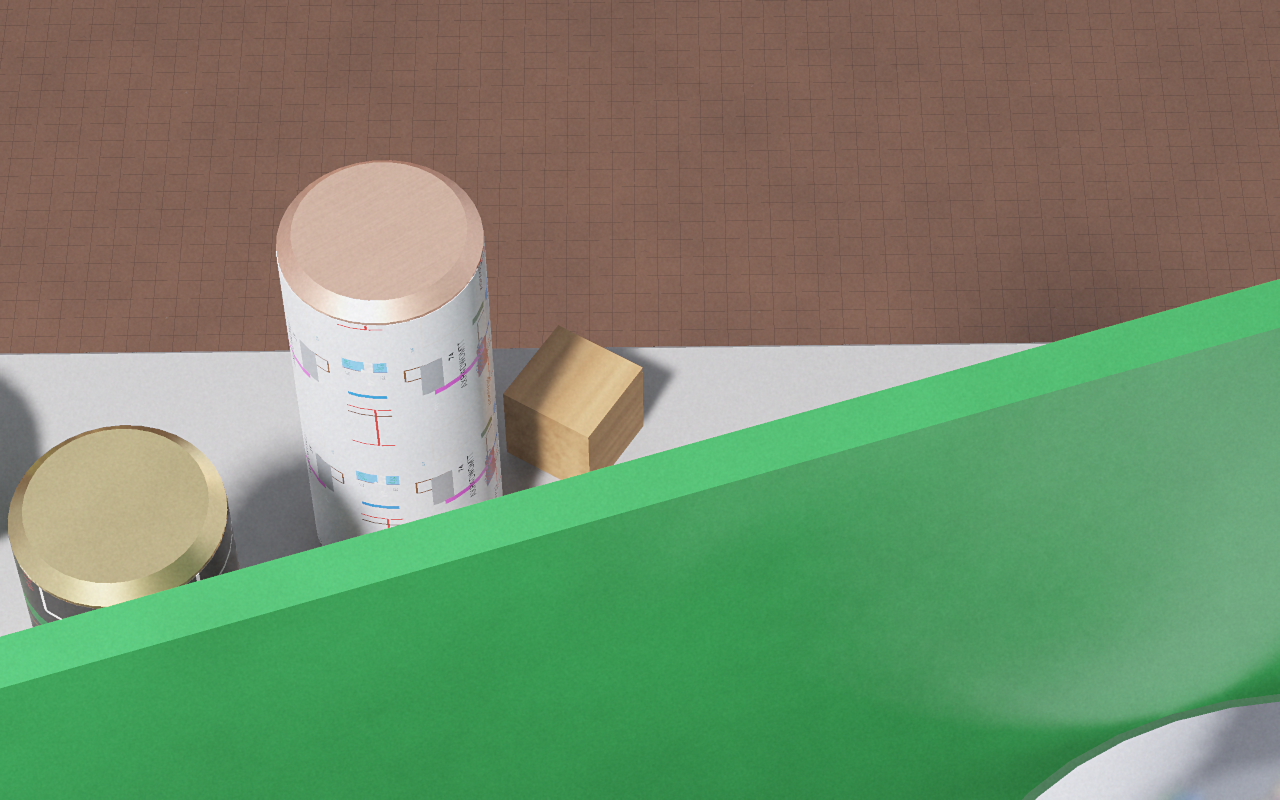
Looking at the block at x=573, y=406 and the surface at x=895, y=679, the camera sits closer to the surface at x=895, y=679.
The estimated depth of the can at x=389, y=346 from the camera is 92.6 cm.
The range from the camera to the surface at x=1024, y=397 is 79.2 cm.
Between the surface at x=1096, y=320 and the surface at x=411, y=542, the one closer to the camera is the surface at x=411, y=542.
